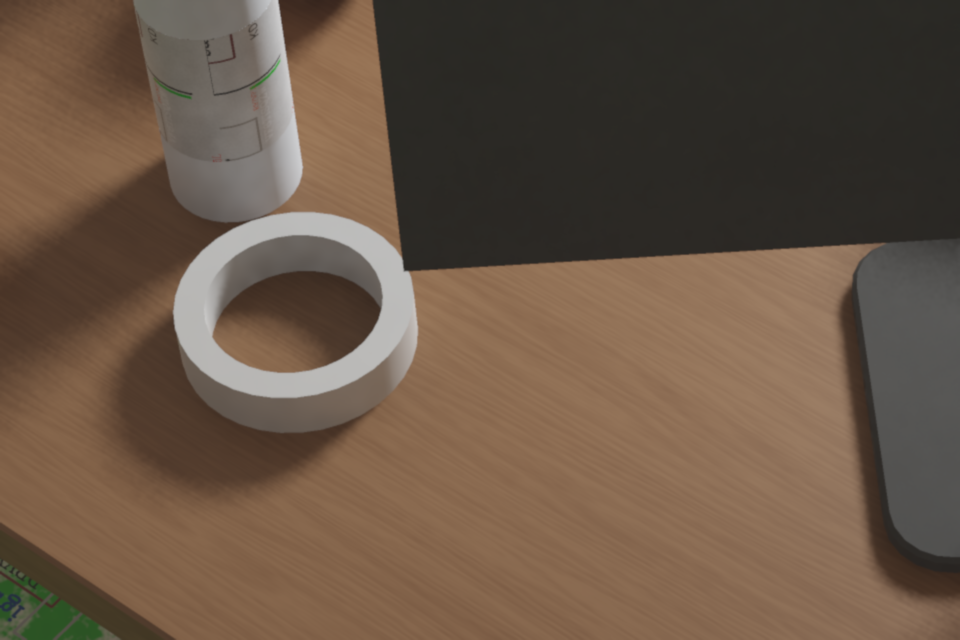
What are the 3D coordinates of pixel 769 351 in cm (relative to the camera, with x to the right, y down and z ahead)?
(12.3, 1.3, 127.8)

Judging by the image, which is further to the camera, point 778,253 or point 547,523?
point 778,253

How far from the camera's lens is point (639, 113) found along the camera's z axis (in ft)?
3.627

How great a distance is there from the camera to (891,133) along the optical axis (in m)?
1.118

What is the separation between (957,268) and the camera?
4.225 ft

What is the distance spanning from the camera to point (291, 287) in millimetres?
1315

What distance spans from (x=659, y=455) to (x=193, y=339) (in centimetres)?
20.2

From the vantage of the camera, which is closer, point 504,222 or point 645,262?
point 504,222

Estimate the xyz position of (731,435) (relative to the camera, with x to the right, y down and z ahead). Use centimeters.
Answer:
(10.4, 4.8, 125.1)

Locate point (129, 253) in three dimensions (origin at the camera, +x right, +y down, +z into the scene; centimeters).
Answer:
(-15.5, -2.9, 133.2)

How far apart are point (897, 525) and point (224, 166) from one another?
0.333m

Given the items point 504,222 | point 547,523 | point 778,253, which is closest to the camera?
point 504,222

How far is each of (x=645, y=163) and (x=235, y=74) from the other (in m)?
0.224

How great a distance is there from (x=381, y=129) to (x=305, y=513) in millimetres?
215

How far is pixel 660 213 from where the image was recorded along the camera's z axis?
1149 millimetres

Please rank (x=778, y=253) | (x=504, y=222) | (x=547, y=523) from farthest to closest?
1. (x=778, y=253)
2. (x=547, y=523)
3. (x=504, y=222)

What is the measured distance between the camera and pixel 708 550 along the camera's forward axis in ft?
3.985

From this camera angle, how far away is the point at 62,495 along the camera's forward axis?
1250 millimetres

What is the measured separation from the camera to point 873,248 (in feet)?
4.299

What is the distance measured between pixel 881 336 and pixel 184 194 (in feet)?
1.032

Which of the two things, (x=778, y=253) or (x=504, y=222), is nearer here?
(x=504, y=222)

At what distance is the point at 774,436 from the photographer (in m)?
1.249
